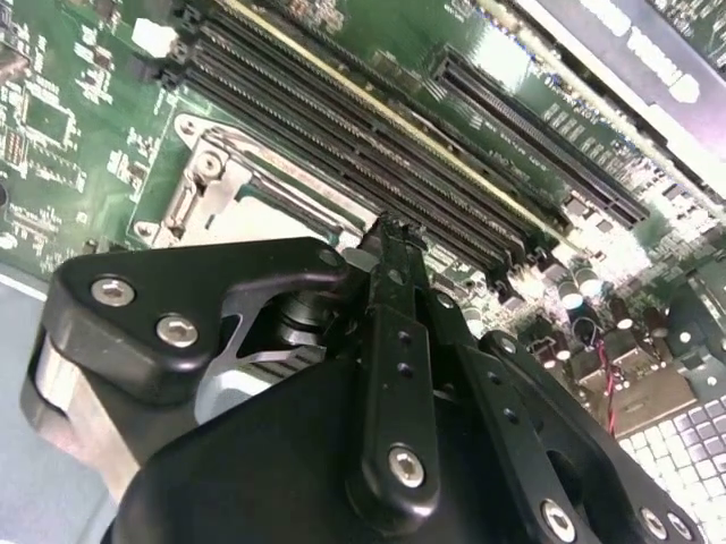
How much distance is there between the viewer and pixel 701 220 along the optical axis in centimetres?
16.1

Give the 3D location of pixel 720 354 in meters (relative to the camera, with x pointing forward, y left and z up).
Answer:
(0.168, -0.136, -0.032)

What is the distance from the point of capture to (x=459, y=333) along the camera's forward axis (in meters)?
0.112

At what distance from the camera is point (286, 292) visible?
0.106 m

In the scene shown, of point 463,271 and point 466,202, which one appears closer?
point 466,202

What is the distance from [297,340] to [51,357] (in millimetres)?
51

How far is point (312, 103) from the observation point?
0.148 meters

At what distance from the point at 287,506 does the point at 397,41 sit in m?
0.127

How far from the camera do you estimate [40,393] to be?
7.5 cm

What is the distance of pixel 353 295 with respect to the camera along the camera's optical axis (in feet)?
0.379

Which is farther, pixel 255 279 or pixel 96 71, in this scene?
pixel 96 71

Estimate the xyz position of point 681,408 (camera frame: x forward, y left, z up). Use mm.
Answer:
(173, -125, -54)

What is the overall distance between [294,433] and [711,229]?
0.566 feet

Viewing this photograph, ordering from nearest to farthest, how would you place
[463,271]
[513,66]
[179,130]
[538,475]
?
[538,475], [513,66], [179,130], [463,271]

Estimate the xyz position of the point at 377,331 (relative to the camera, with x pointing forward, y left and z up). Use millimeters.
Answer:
(89, -3, -12)

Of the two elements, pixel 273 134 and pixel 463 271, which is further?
pixel 463 271

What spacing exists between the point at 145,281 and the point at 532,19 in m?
0.075

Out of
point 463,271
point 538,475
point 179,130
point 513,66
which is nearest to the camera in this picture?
point 538,475

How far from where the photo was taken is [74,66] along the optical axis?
149 millimetres

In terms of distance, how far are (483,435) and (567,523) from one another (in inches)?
0.71

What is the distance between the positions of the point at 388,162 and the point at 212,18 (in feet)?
0.228

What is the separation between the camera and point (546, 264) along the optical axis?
160 millimetres

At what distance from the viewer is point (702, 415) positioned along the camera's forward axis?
6.61 inches
